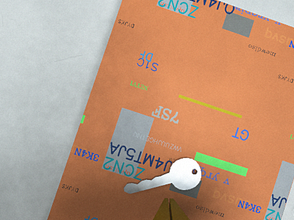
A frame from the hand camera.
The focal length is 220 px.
camera-to-book near (x=193, y=108) distance: 15 cm.
the key near (x=173, y=176) range from camera: 15 cm.
the surface at (x=292, y=213) z distance from camera: 18 cm.
